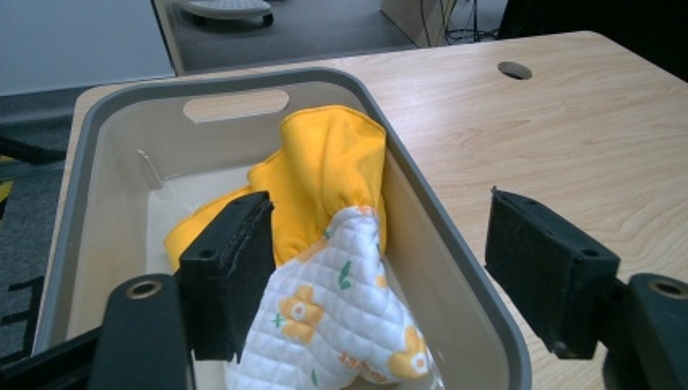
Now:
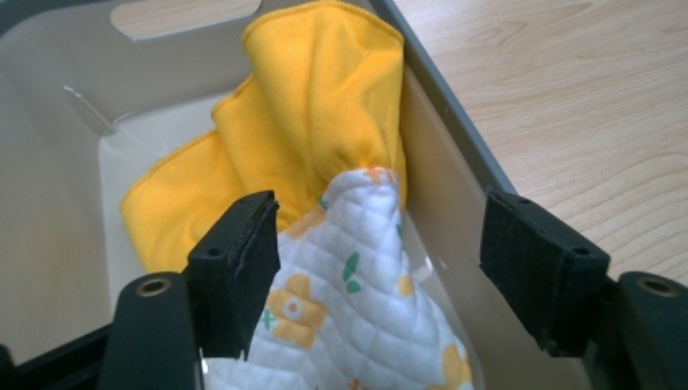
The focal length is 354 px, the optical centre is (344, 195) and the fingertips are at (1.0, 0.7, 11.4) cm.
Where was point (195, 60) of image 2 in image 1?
[234, 139]
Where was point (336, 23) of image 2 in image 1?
[342, 119]
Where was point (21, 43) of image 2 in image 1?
[123, 119]
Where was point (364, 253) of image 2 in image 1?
[354, 260]
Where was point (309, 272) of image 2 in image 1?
[313, 283]
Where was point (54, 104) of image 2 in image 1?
[129, 162]
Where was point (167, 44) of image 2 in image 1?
[218, 127]
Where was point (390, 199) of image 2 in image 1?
[373, 227]
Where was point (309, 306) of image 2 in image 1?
[311, 308]
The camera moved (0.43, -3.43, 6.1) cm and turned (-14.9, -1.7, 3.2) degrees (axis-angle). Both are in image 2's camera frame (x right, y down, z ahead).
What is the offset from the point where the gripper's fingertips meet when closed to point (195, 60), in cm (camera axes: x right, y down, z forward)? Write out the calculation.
Match in image 1: (234, 139)
Lens distortion: small
Corrected for the turn = (234, 139) rotated by (14.9, 1.7, -3.2) degrees = (232, 46)
Disparity in x = 232 - 195 = 37 px
Pixels from centre = 232 - 344 = -112 px
Depth = (focal length * move right - pixels from centre * move ahead) / disparity = (354 * 0.43 - (-112) * 6.1) / 37 = (152.22 - (-683.2)) / 37 = 835.42 / 37 = 22.6 cm
Right of the camera = (x - centre x) * depth / focal length = (195 - 344) * 22.6 / 354 = -9.5 cm
Down from the camera = (y - centre y) * depth / focal length = (60 - 195) * 22.6 / 354 = -8.6 cm
Offset = (right, down, depth) - fingertips = (-9.5, -8.6, 22.6) - (1.0, 0.7, 11.4) = (-10.5, -9.3, 11.2) cm
Would closing now pinch that exact spot? no
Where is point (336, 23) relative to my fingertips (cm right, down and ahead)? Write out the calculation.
Match in image 1: (342, 119)
Lens distortion: small
Corrected for the turn = (342, 119) rotated by (14.9, 1.7, -3.2) degrees = (345, 14)
Disparity in x = 345 - 336 = 9 px, too small to triangulate
Estimated depth ≈ 14.3 cm
Right of the camera = (x - centre x) * depth / focal length = (336 - 344) * 14.3 / 354 = -0.3 cm
Down from the camera = (y - centre y) * depth / focal length = (23 - 195) * 14.3 / 354 = -6.9 cm
Offset = (right, down, depth) - fingertips = (-0.3, -6.9, 14.3) - (1.0, 0.7, 11.4) = (-1.3, -7.6, 2.9) cm
Would closing now pinch that exact spot? no
